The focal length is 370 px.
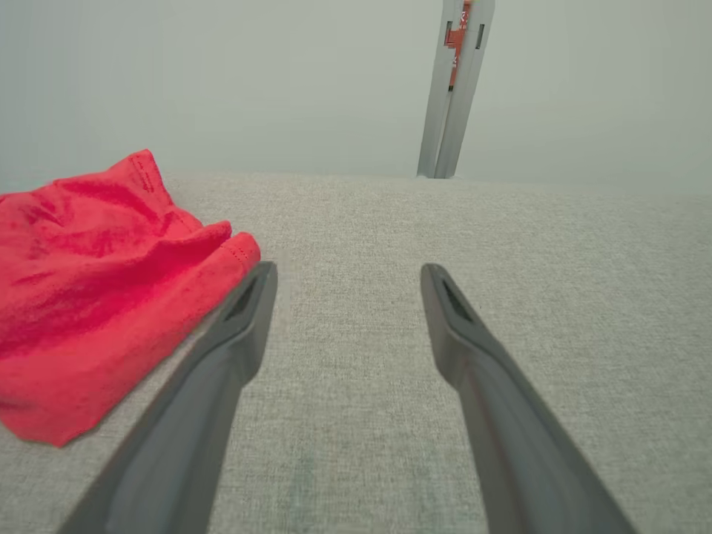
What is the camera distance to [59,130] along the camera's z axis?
2.027 ft

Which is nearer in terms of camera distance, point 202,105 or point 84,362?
point 84,362

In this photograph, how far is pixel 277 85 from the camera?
598 millimetres

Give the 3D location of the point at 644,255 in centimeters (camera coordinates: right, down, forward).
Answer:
(22.5, -0.9, 28.9)

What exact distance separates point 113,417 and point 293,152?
22.96 inches

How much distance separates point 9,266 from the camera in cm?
17.2

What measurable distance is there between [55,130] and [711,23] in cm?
114.7

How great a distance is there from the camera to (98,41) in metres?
0.538

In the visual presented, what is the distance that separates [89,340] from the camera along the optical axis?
0.574 ft

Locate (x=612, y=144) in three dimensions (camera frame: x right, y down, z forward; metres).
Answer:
(0.482, -0.232, 0.688)

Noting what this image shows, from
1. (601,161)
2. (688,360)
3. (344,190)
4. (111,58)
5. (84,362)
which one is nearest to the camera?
(84,362)

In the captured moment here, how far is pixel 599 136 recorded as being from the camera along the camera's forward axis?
678 mm

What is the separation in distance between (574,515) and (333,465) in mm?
123

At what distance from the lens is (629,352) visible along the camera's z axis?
0.210 meters

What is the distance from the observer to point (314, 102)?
620 mm

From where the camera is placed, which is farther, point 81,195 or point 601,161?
point 601,161

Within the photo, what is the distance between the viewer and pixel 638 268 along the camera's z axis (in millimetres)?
273

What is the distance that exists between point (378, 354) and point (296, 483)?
74 millimetres

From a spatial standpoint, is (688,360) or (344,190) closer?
(688,360)

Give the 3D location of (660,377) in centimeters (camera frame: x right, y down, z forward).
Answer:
(16.3, 5.9, 19.9)

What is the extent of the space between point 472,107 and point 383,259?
502 mm

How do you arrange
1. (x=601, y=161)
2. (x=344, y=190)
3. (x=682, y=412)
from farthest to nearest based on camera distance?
(x=601, y=161)
(x=344, y=190)
(x=682, y=412)
